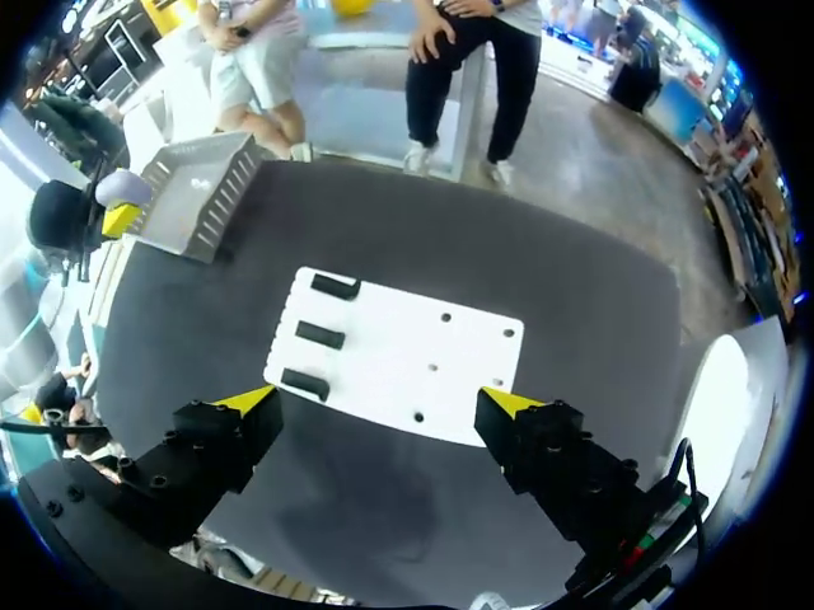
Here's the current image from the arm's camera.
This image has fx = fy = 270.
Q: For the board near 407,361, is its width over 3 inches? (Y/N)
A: Y
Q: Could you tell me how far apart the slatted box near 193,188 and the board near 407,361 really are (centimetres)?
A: 53.6 centimetres
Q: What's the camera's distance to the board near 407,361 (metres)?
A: 0.302 metres
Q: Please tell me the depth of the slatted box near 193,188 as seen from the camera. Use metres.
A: 0.416 metres
